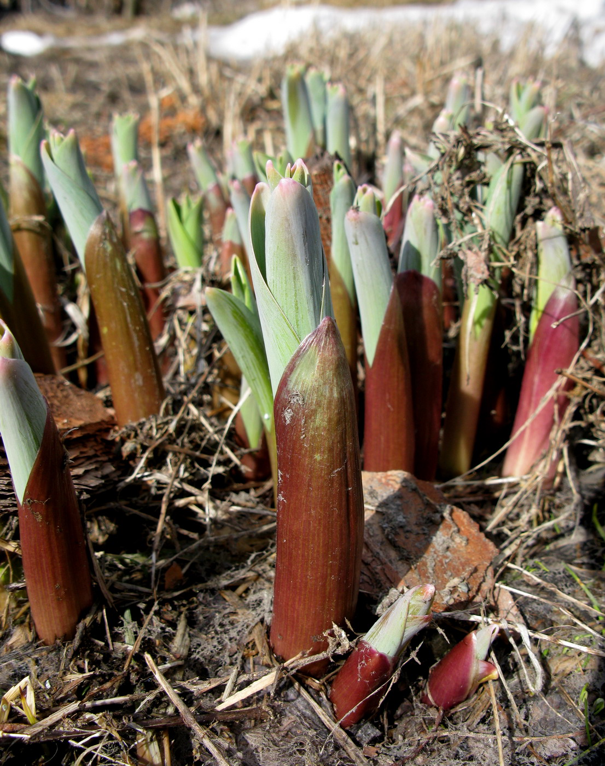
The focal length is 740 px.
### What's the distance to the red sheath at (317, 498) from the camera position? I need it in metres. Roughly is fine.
0.18m

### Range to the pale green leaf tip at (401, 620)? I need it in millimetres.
178mm

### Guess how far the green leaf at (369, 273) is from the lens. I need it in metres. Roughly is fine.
0.22m

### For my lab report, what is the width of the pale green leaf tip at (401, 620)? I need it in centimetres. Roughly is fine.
1cm

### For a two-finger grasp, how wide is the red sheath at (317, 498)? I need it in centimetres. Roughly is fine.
2cm

